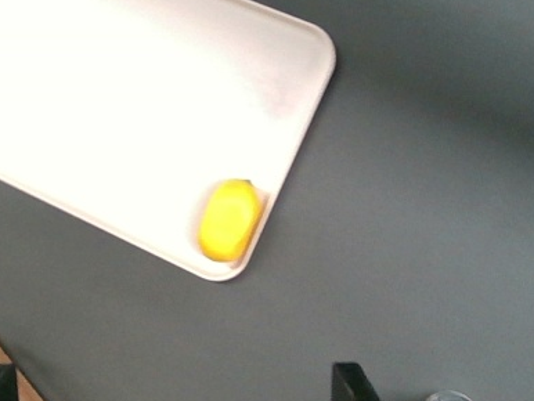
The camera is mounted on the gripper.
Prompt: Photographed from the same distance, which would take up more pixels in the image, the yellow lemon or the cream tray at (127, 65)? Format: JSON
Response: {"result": "the cream tray"}

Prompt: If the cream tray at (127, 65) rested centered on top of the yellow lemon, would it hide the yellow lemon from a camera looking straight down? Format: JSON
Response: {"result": "yes"}

